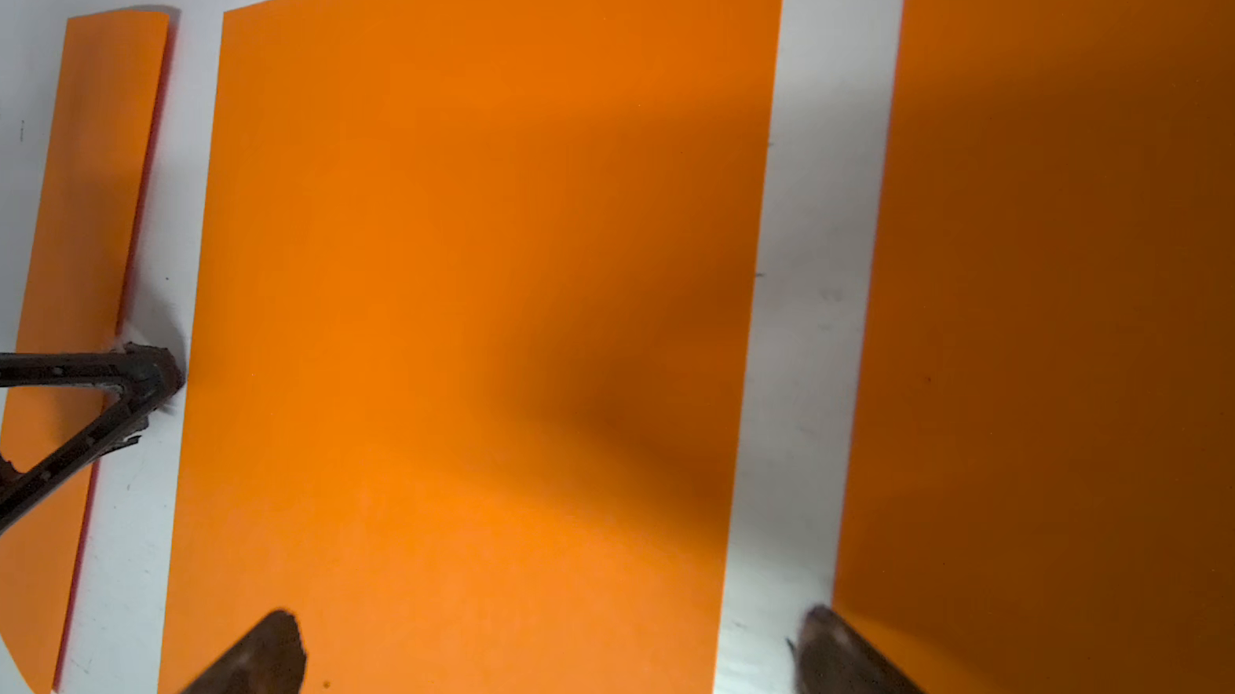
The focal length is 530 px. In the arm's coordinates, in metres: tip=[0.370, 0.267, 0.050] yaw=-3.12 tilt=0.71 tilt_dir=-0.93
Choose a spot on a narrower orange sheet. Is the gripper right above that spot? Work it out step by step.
Narrower orange sheet: pixel (496, 112)
Where the gripper would land: (615, 572)
Offset right in the picture ≈ -0.034 m
Offset up in the picture ≈ 0.114 m
Picture right, in the arm's axes = (cos(yaw), sin(yaw)) = (cos(-3.12), sin(-3.12)) = (-1.000, -0.022)
Picture up, in the arm's axes = (-sin(yaw), cos(yaw)) = (0.022, -1.000)
Move = offset right × picture right + offset up × picture up = -0.034 × (-1.000, -0.022) + 0.114 × (0.022, -1.000) = (0.037, -0.113) m
Goal = tip + move = (0.370, 0.267) + (0.037, -0.113) = (0.407, 0.154) m
Length of the move = √(0.037² + (-0.113)²) = 0.119 m
Lined up (within 0.02 m)? 0.119 ≥ 0.02, so no
